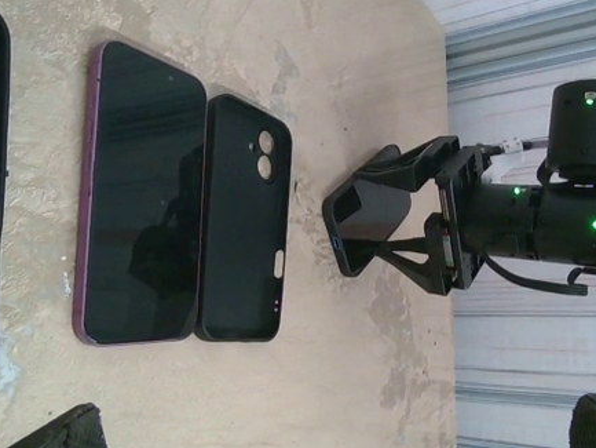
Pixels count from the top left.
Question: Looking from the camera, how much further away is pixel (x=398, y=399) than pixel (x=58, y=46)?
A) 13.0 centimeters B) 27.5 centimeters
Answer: B)

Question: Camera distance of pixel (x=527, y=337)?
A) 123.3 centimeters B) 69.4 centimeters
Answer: B)

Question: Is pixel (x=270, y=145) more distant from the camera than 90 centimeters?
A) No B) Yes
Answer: A)

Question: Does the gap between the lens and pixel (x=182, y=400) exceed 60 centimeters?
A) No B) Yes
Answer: A)

